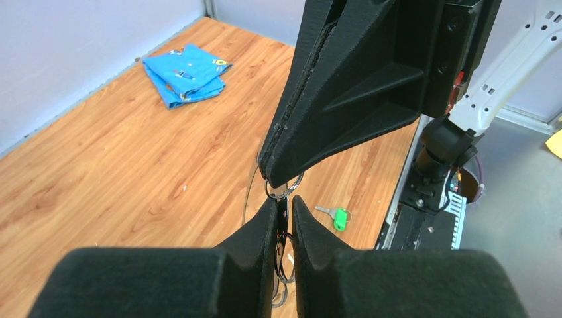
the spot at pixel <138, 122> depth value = 25 inches
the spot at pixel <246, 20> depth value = 35 inches
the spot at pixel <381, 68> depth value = 5 inches
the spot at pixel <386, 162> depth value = 24 inches
